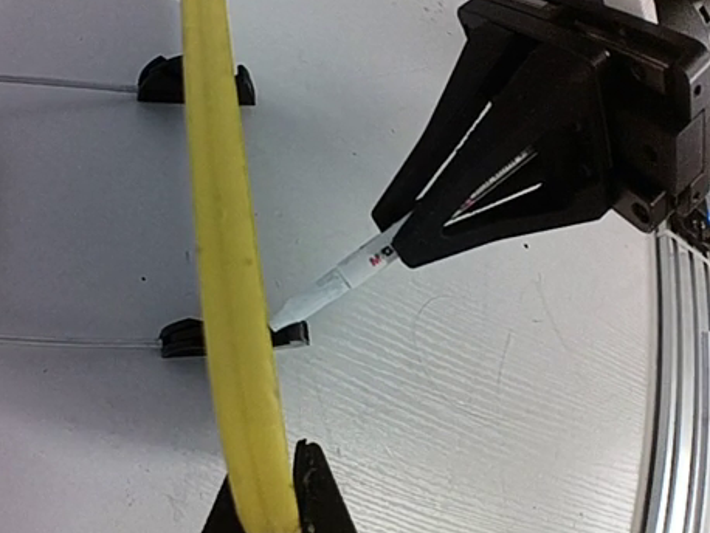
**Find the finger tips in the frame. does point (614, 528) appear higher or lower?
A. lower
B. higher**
A

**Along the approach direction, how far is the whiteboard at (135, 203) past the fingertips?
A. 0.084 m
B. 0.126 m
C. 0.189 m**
C

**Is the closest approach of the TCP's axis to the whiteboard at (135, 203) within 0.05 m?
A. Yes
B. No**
B

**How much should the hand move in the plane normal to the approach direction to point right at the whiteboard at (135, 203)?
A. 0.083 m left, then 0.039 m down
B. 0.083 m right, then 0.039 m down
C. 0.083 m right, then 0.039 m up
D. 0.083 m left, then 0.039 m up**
A

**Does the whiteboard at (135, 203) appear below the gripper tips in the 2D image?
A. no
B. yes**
A

